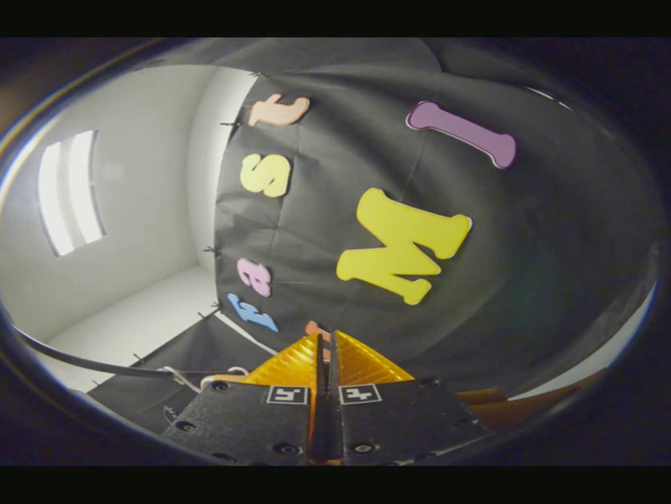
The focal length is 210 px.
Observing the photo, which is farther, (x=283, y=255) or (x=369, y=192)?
(x=283, y=255)

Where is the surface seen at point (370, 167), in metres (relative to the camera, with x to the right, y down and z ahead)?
(0.078, -0.209, 0.422)

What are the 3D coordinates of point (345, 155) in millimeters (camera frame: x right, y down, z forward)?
(26, -251, 432)

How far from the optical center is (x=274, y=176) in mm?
554

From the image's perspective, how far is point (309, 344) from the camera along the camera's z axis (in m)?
0.120

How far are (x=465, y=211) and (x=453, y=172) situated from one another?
94 mm

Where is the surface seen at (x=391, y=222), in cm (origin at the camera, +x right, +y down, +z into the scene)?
(12.8, -7.6, 46.6)

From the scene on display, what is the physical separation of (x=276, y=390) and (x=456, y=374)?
788mm

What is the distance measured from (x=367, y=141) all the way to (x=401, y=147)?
2.97 inches

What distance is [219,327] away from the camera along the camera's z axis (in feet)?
3.344

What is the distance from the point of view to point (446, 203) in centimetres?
38.3

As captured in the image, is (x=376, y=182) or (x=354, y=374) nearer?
(x=354, y=374)

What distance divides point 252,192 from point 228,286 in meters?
0.568

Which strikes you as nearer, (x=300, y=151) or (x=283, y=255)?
(x=300, y=151)

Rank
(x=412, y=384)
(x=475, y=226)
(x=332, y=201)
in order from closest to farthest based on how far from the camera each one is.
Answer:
(x=412, y=384) < (x=475, y=226) < (x=332, y=201)

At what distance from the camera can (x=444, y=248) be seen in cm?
43.6

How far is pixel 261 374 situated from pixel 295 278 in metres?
0.618

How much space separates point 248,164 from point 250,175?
4.2cm

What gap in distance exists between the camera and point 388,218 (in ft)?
1.525

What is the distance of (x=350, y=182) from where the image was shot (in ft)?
1.521

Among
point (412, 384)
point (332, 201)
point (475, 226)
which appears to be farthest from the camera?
point (332, 201)

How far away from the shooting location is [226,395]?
5.4cm

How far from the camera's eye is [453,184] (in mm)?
350
